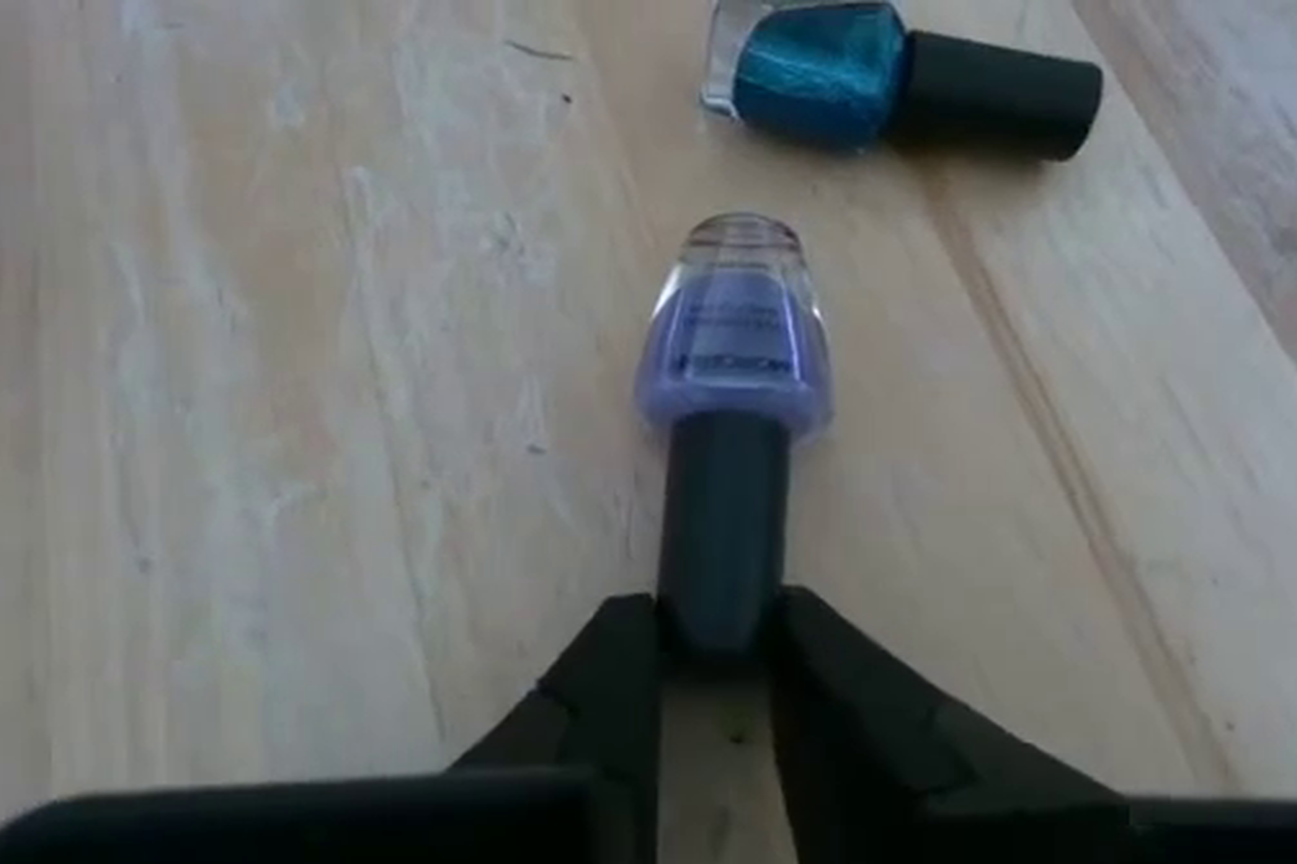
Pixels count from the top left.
What's the span of the black cylindrical cap at x=1004, y=99 along its longest direction (centimeters)? Just the number. Answer: 3.0
In three-dimensional space, how far apart are the black cylindrical cap at x=1004, y=99 and the nail polish bottle at x=826, y=76 (centimeters)? Just the number. Answer: 2.8
Depth reading at the nail polish bottle at x=826, y=76 (centimeters)? Just the number. Answer: 12.5
